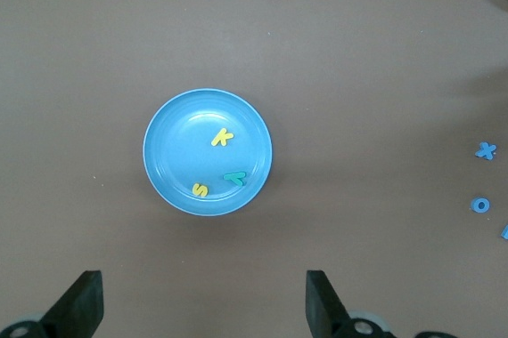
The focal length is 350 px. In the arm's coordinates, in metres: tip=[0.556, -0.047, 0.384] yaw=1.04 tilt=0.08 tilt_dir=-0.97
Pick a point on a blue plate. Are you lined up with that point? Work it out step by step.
Blue plate: at (176, 154)
Spot straight below the gripper: (229, 147)
Gap right in the picture: about -0.085 m
Gap up in the picture: about -0.008 m
Picture right, in the arm's axes = (cos(yaw), sin(yaw)) = (cos(1.04), sin(1.04)) = (0.506, 0.862)
Picture up, in the arm's axes = (-sin(yaw), cos(yaw)) = (-0.862, 0.506)
Move = gap right * picture right + gap up * picture up = -0.085 * (0.506, 0.862) + (-0.008) * (-0.862, 0.506) = (-0.036, -0.077) m
Goal = tip + move = (0.556, -0.047) + (-0.036, -0.077) = (0.520, -0.124) m
Distance to move = sqrt((-0.036)^2 + (-0.077)^2) = 0.085 m
Lined up (within 0.02 m)? 0.085 >= 0.02, so no
